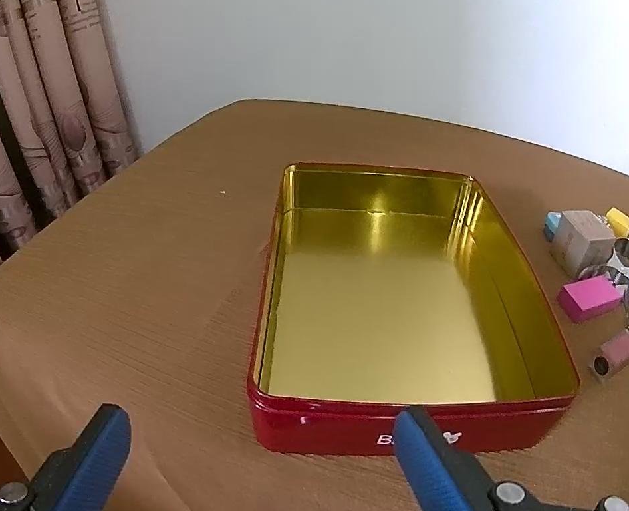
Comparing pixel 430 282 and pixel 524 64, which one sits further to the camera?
pixel 524 64

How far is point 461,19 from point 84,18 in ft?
2.562

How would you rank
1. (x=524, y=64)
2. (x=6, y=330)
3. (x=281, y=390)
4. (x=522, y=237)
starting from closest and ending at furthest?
(x=281, y=390)
(x=6, y=330)
(x=522, y=237)
(x=524, y=64)

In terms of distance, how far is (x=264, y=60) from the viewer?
2.343 feet

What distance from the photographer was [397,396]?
26.6 cm

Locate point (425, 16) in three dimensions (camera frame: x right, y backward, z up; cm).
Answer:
(19.0, -56.3, 38.9)

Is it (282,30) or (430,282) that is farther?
(282,30)

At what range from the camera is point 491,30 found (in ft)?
1.755

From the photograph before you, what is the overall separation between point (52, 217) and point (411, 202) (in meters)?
0.817

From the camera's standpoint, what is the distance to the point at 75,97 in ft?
2.510

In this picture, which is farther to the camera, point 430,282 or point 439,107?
point 439,107

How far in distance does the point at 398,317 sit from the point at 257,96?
23.89 inches

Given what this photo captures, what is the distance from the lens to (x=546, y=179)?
51.5 cm

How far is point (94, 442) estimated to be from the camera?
0.255 feet

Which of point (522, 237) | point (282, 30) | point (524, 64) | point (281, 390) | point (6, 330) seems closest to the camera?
point (281, 390)

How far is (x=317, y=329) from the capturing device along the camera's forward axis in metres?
0.314

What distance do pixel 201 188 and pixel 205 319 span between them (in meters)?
0.219

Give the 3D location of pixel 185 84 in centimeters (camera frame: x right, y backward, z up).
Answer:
(-27.2, -80.8, 38.3)

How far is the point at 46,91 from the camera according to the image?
0.716 meters

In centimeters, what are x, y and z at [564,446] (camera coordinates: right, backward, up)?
(18.8, -23.1, -13.1)

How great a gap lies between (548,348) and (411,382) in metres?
0.105

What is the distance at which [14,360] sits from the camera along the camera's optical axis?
1.074 ft

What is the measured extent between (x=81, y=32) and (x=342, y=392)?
92.9 centimetres
